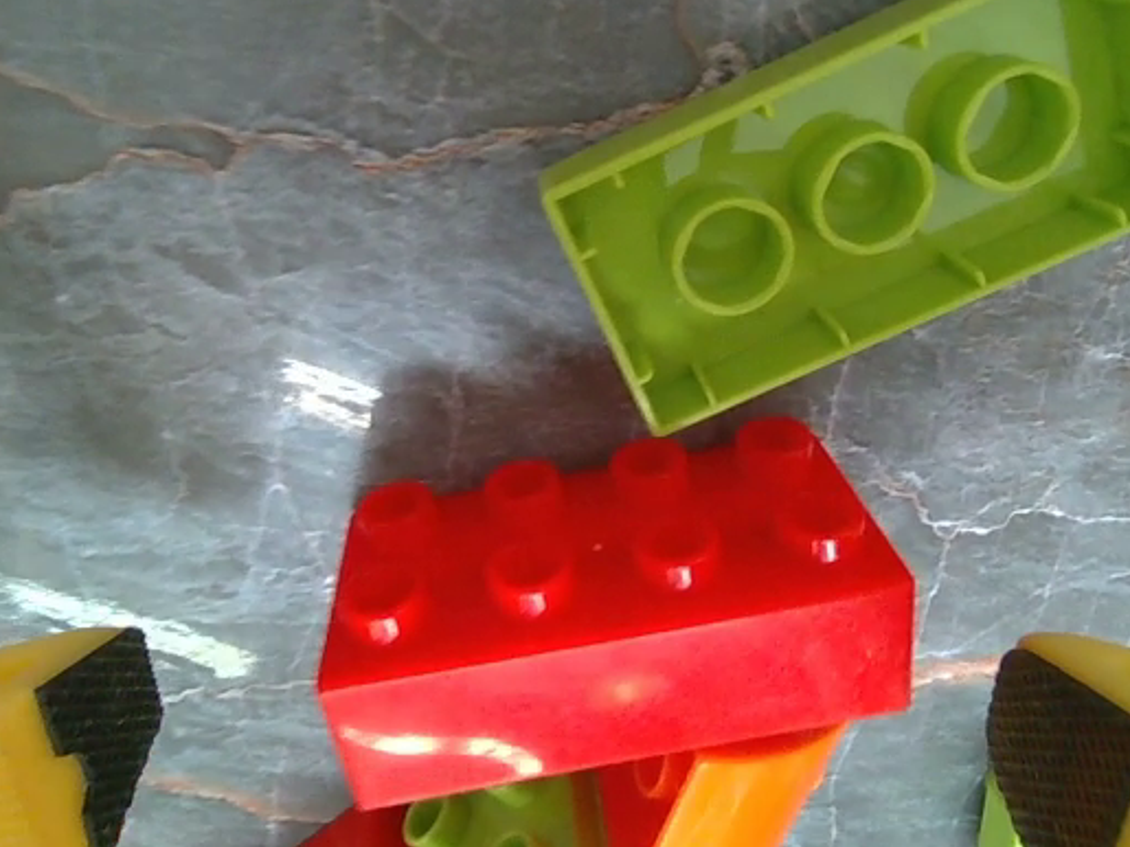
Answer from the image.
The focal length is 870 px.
How broad is the red lego seen at (663, 602) in inches? 1.3in.
Estimate how far from the lens the red lego seen at (663, 602) is. Measure in inches. 3.6in.
How long is the red lego seen at (663, 602), as best you can tell in inches? 2.4in.
Depth to the green lego seen at (990, 130), please. Measure in inches. 3.6in.
